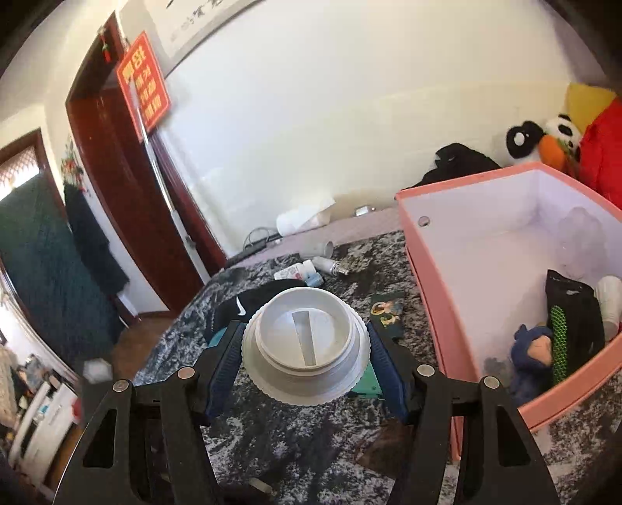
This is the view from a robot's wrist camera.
The surface at (331, 77) sits 51 centimeters from the camera.
Seen from the camera, the surface at (268, 458) lies at a depth of 19 centimeters.
Relative to the camera, the surface at (250, 285) sits at a depth of 55 centimeters.
Seen from the camera, the surface at (126, 371) lies at a depth of 130 centimeters.
The estimated depth of the surface at (316, 226) from the camera is 69 centimeters.
